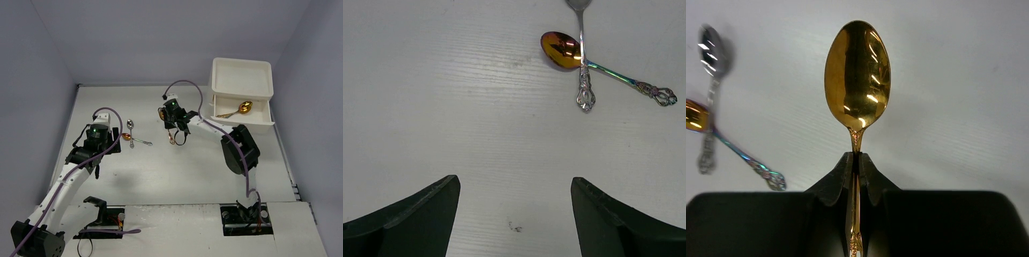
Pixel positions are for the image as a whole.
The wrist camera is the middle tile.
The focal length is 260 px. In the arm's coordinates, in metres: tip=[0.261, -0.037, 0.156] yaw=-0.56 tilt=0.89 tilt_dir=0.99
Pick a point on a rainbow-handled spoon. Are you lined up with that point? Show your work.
Rainbow-handled spoon: pixel (562, 49)
Going straight down, the gripper lands at: (517, 167)
Error right in the image ≈ 0.046 m
Error up in the image ≈ 0.124 m
Image right, in the arm's axes = (cos(yaw), sin(yaw)) = (cos(-0.56), sin(-0.56)) = (0.847, -0.531)
Image up, in the arm's axes = (-sin(yaw), cos(yaw)) = (0.531, 0.847)
Move = error right × image right + error up × image up = 0.046 × (0.847, -0.531) + 0.124 × (0.531, 0.847) = (0.105, 0.081) m
Goal = tip + move = (0.261, -0.037) + (0.105, 0.081) = (0.366, 0.044) m
Distance to move = √(0.105² + 0.081²) = 0.133 m
Lined up (within 0.02 m)? 0.133 ≥ 0.02, so no
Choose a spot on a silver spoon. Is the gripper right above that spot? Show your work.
Silver spoon: pixel (582, 47)
Going straight down, the gripper lands at: (517, 167)
Error right in the image ≈ 0.070 m
Error up in the image ≈ 0.131 m
Image right, in the arm's axes = (cos(yaw), sin(yaw)) = (cos(-0.56), sin(-0.56)) = (0.847, -0.531)
Image up, in the arm's axes = (-sin(yaw), cos(yaw)) = (0.531, 0.847)
Move = error right × image right + error up × image up = 0.070 × (0.847, -0.531) + 0.131 × (0.531, 0.847) = (0.129, 0.074) m
Goal = tip + move = (0.261, -0.037) + (0.129, 0.074) = (0.390, 0.037) m
Distance to move = √(0.129² + 0.074²) = 0.149 m
Lined up (within 0.02 m)? 0.149 ≥ 0.02, so no
